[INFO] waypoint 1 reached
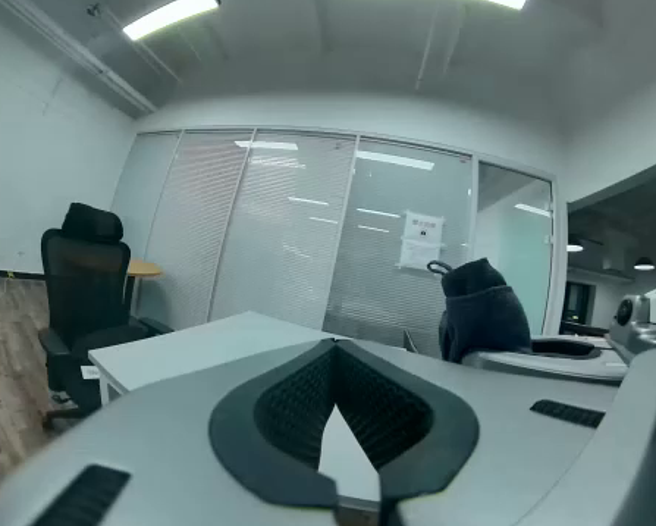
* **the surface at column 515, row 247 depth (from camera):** 1.8 m
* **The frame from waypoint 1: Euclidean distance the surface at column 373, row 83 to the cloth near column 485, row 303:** 2.8 m
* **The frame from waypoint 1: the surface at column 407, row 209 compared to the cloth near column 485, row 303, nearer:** The cloth near column 485, row 303
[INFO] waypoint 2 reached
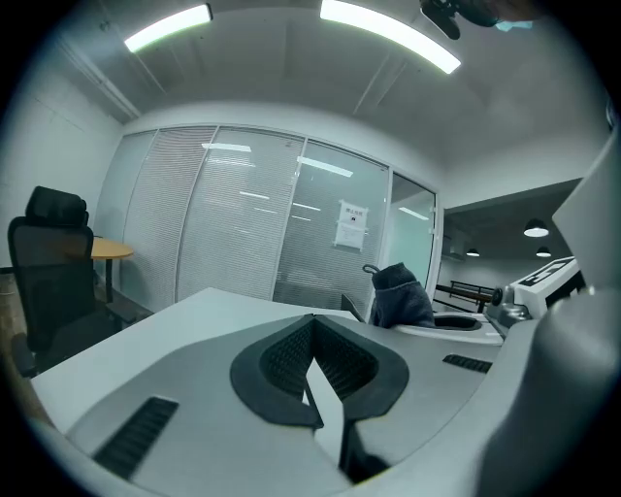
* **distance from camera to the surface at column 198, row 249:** 1.4 m
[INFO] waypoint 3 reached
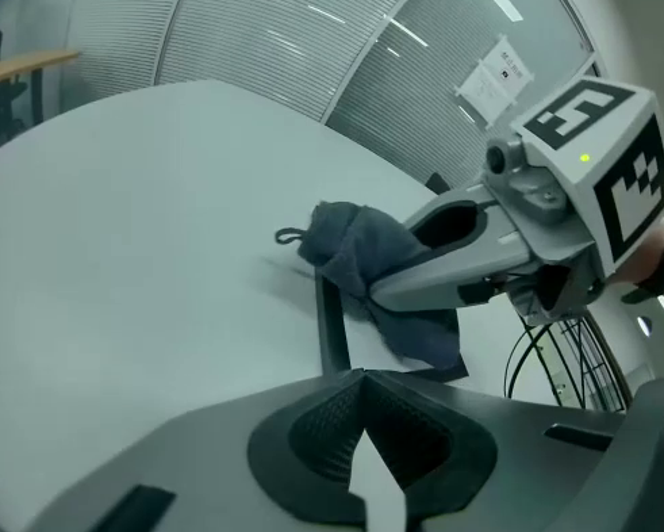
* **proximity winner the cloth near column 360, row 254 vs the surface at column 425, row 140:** The cloth near column 360, row 254
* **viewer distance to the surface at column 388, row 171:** 0.6 m
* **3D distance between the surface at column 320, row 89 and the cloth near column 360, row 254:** 1.3 m
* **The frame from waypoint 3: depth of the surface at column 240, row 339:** 0.1 m
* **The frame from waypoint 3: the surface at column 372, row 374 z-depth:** 0.1 m
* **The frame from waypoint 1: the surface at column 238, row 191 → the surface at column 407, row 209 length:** 1.7 m
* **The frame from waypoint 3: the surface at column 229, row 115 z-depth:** 0.3 m
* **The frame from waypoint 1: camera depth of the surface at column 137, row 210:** 2.4 m
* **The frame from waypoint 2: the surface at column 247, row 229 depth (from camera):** 1.5 m
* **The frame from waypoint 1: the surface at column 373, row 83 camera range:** 2.0 m
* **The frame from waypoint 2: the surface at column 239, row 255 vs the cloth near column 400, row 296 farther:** The surface at column 239, row 255
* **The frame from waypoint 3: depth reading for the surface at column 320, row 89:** 0.9 m
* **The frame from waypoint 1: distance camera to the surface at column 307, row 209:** 2.0 m
